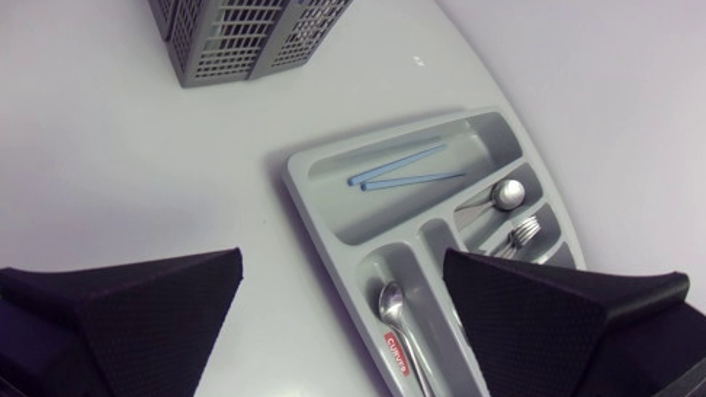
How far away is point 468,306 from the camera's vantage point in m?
0.087

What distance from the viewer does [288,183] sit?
241 millimetres

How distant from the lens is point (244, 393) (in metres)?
0.187

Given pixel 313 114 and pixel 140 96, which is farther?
pixel 313 114

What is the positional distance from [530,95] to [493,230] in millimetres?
397

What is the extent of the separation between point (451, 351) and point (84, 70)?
1.300ft

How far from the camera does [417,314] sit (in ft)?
0.892

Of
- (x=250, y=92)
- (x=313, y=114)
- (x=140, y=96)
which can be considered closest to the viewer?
(x=140, y=96)

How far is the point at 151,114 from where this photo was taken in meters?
0.223

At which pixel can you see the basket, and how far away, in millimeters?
(243, 15), 207 millimeters

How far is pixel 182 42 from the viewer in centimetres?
21.9

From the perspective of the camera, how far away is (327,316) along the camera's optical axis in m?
0.244

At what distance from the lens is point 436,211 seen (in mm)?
289

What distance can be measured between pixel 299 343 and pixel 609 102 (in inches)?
26.17

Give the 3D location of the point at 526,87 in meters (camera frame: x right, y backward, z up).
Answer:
(0.373, -0.609, 0.229)

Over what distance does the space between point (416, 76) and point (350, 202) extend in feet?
0.853

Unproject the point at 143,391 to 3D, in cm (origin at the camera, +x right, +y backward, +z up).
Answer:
(-4.3, -5.0, -4.2)

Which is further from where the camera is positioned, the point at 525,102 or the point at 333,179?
the point at 525,102
